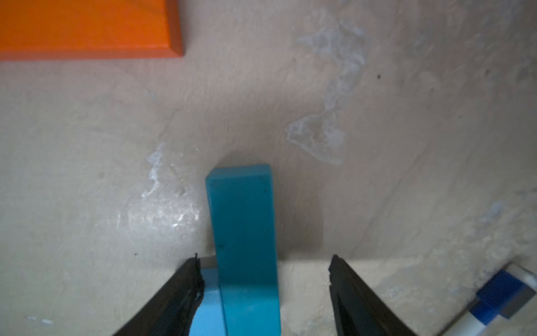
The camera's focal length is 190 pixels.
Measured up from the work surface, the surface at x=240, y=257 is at 0.7 in.
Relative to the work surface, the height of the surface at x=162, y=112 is 0.0 in.
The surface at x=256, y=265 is 0.7 in above the work surface.
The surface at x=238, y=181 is 0.6 in above the work surface.
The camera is 3.7 in above the work surface.
